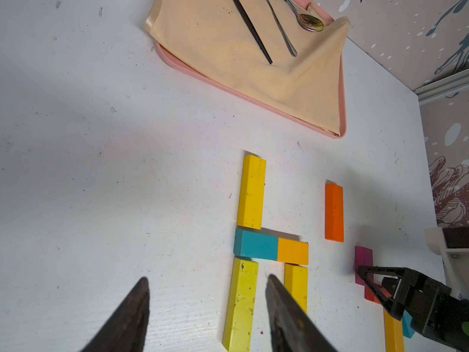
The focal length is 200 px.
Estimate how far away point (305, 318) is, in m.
0.068
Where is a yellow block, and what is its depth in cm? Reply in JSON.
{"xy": [237, 333], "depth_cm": 21.9}
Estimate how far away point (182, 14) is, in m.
0.264
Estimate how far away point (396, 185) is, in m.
0.470
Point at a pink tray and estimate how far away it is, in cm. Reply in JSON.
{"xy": [173, 61], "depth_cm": 24.2}
